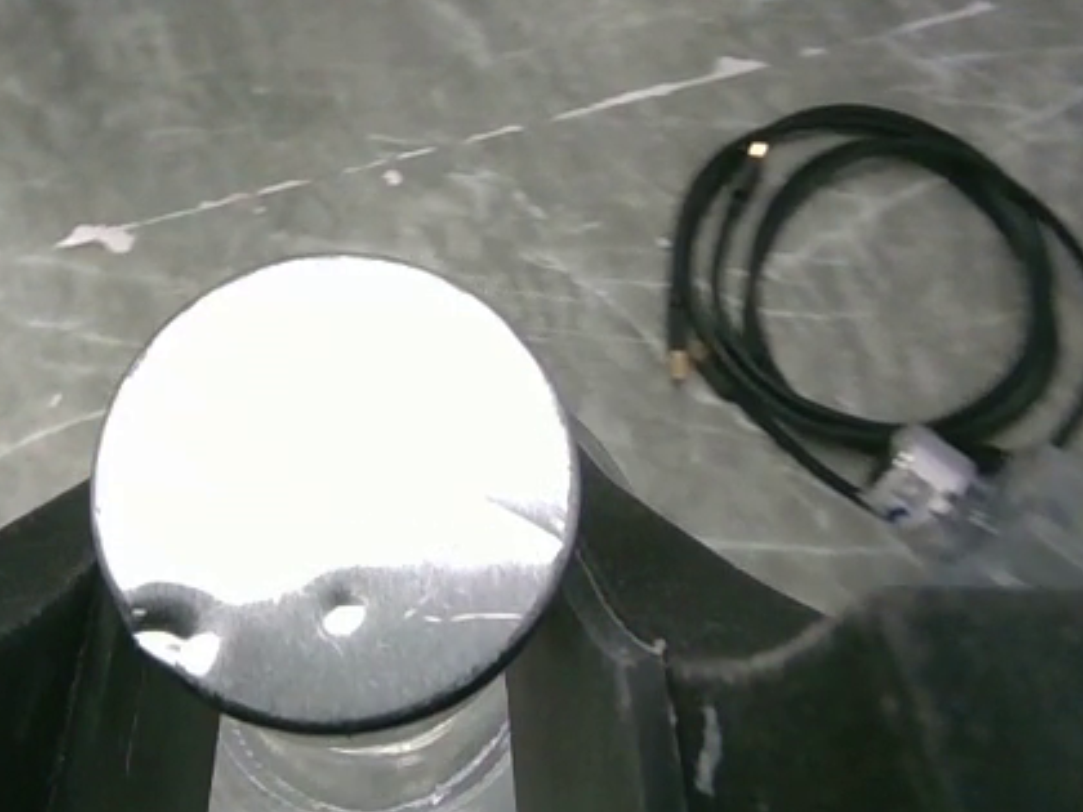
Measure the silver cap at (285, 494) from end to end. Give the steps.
Actual span ≈ 3.4 cm
Edge pixels: (91, 494), (576, 494)
Apparent span = 576 - 91 = 485 px
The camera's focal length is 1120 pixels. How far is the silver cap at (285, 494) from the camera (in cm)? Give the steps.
Depth = focal length · actual span / apparent span = 1120 · 3.4 / 485 = 7.9 cm
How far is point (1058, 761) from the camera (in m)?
0.030
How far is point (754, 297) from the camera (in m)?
0.474
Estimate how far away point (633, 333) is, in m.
0.478
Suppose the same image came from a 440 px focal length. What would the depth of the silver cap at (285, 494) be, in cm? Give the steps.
Depth = focal length · actual span / apparent span = 440 · 3.4 / 485 = 3.1 cm
